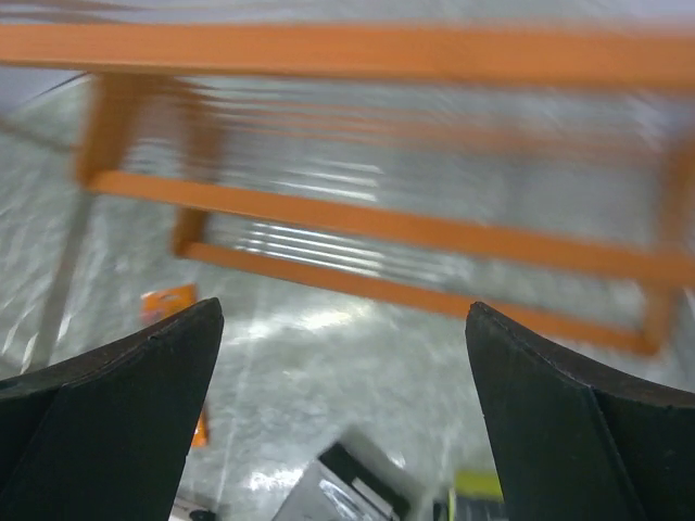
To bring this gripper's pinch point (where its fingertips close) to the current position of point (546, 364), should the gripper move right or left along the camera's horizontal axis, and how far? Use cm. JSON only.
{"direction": "right", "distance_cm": 4.6}

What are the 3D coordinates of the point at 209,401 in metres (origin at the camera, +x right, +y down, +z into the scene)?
(-0.168, 0.163, 0.485)

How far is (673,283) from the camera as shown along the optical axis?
0.768ft

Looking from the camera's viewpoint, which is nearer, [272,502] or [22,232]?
[272,502]

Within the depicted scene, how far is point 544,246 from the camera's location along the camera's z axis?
0.256 meters

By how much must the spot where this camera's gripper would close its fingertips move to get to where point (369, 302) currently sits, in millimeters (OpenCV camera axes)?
(20, 27, 296)

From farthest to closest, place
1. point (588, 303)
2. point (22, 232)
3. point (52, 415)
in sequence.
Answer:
point (22, 232), point (588, 303), point (52, 415)

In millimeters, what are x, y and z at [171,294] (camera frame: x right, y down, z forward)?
(-225, 44, 518)

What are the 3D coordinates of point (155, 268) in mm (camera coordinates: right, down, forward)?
(-251, 13, 533)

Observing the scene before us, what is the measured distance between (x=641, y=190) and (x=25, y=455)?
17.95 inches

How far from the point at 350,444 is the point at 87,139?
14.70 inches

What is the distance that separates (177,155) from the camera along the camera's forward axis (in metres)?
0.546

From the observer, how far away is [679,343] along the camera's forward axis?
14.20 inches

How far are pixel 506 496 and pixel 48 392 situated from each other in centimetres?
10.6

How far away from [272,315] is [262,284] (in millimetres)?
37

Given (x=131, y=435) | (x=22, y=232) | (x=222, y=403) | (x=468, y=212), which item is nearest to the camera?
(x=131, y=435)

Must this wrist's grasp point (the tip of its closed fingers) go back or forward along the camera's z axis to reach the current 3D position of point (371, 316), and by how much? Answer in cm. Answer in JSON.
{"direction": "forward", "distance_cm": 29.3}

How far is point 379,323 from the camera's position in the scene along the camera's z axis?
1.441 ft

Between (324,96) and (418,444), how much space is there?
39.2 cm

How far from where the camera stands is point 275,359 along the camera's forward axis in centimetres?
46.8

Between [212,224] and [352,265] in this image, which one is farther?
[212,224]

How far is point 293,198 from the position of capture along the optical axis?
312 millimetres

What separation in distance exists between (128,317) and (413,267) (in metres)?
0.364

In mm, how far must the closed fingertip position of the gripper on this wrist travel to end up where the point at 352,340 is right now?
304

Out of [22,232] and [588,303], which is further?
[22,232]

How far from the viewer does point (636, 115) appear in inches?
15.63

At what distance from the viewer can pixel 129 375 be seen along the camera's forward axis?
0.091 meters
